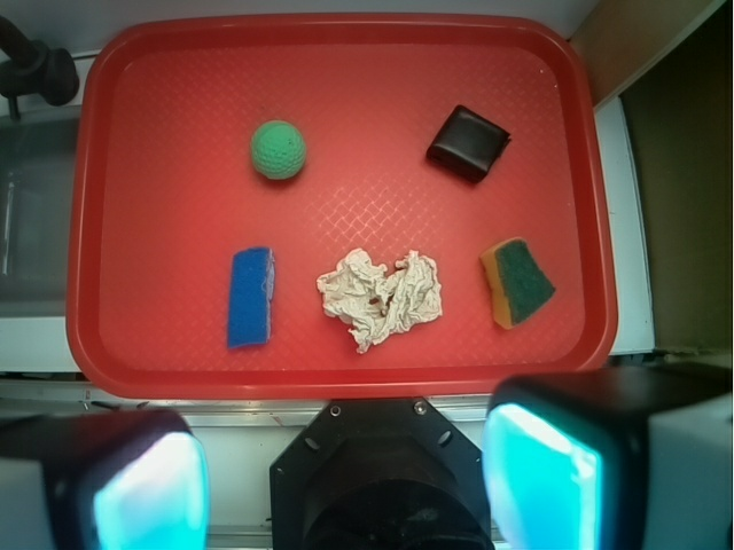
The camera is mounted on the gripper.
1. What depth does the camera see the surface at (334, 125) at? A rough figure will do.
303mm
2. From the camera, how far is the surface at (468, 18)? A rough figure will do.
299mm
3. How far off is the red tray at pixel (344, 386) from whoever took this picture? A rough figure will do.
272mm
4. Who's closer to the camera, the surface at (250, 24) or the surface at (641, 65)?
the surface at (641, 65)
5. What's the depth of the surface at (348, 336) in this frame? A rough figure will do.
289mm
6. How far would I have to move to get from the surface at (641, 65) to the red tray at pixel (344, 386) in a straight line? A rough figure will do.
312mm
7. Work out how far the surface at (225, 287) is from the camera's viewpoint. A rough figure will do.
291mm
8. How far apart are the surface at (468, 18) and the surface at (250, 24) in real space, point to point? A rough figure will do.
180mm
